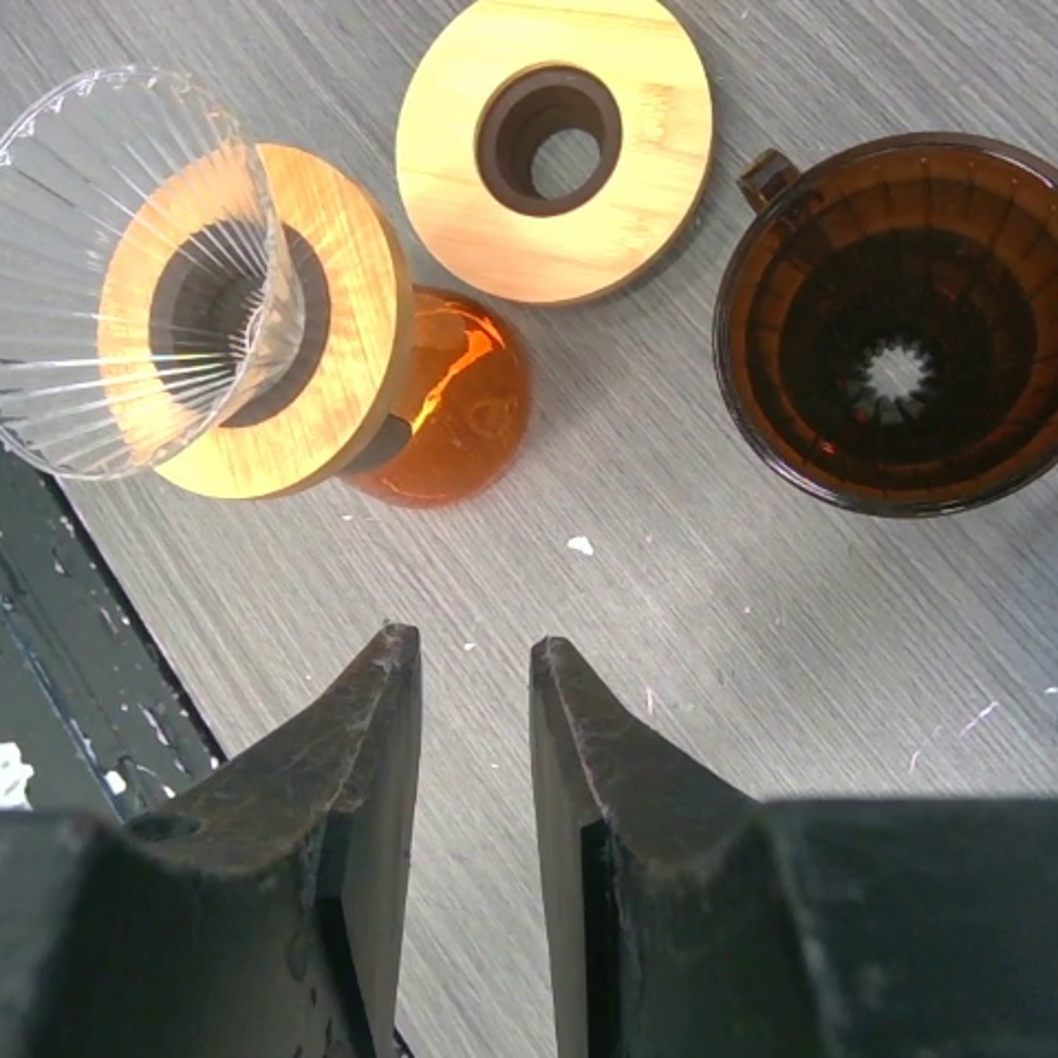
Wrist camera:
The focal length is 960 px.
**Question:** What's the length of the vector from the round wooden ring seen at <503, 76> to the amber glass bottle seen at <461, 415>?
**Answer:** About 0.128 m

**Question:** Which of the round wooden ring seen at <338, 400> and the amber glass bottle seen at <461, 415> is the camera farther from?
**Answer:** The amber glass bottle

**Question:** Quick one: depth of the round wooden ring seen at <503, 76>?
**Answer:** About 0.356 m

